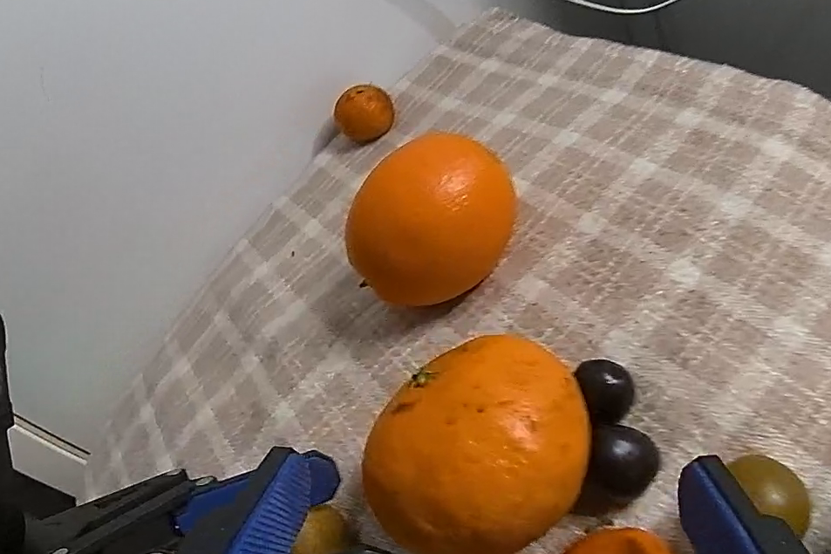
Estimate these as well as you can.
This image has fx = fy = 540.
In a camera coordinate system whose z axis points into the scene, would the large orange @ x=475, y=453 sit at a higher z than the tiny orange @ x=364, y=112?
no
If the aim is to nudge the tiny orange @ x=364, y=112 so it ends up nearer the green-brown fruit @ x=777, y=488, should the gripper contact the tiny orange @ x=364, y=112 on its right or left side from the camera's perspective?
left
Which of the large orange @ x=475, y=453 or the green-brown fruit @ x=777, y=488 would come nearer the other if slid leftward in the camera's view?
the green-brown fruit
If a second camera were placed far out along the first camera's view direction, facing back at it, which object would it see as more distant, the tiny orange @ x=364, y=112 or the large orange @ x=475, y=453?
the large orange
